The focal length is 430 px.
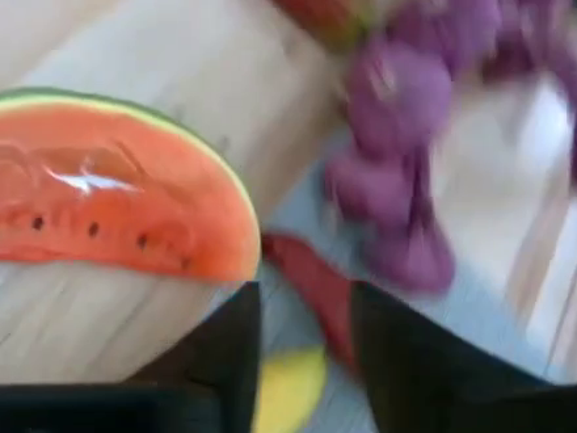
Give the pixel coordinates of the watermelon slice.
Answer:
[53,184]

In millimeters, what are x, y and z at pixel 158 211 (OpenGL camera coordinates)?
(-53, 2, -169)

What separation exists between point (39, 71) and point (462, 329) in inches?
11.55

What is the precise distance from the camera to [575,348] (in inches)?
14.66

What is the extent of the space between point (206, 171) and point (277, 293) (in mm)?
83

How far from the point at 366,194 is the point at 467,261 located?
0.14 metres

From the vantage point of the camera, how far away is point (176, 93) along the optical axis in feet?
0.68

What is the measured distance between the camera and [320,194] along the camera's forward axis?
0.25m

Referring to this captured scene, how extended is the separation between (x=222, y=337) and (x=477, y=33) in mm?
199

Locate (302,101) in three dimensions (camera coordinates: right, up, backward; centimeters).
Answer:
(0.7, 6.7, -24.9)

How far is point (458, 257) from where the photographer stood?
1.004 feet

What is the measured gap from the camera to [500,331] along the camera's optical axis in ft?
1.05

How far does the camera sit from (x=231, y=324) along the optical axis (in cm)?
7.9

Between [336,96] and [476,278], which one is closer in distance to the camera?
[336,96]

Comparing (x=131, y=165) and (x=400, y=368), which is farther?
(x=131, y=165)

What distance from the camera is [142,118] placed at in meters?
0.15

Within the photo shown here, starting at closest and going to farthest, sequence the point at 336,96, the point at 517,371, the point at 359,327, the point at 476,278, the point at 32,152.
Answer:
the point at 517,371, the point at 359,327, the point at 32,152, the point at 336,96, the point at 476,278

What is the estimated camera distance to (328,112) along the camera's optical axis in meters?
0.26
